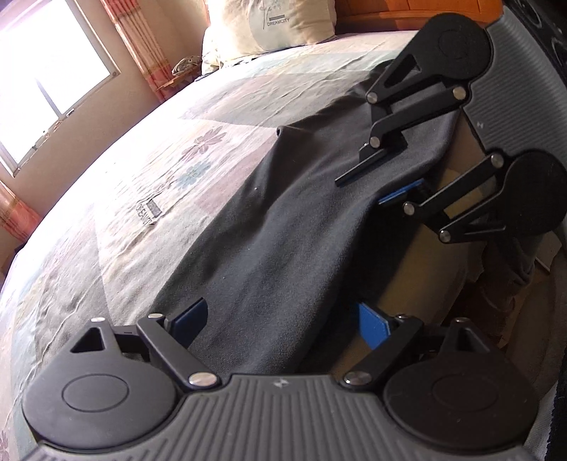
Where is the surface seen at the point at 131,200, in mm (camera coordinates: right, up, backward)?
(-287, 75, -447)

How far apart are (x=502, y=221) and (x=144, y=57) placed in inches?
104.84

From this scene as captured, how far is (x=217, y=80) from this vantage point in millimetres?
964

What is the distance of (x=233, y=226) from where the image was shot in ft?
0.805

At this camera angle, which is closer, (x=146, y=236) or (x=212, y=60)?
(x=146, y=236)

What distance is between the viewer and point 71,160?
177.9cm

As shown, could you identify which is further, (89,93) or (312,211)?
(89,93)

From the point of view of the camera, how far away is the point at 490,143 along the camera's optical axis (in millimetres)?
95

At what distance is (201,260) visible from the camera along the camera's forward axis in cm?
23.1

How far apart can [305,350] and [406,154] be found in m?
0.200

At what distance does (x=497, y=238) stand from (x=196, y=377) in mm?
150

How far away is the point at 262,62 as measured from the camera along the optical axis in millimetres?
852

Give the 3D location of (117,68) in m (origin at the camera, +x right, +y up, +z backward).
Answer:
(-1.536, 1.608, -1.736)

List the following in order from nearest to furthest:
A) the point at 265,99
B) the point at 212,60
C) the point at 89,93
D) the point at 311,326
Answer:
the point at 311,326 < the point at 265,99 < the point at 212,60 < the point at 89,93

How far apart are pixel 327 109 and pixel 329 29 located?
0.731 meters

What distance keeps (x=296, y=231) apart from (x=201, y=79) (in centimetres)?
163.0

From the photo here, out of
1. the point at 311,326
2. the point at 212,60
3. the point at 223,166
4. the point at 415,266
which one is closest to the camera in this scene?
the point at 311,326

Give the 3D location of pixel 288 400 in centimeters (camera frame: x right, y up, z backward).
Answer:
(0.2, -3.7, -5.2)

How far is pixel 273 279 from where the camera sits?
195mm

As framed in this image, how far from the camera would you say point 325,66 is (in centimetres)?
53.3

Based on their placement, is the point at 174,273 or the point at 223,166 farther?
the point at 223,166

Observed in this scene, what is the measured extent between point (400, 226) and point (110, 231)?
452 millimetres

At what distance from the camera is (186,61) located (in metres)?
1.567
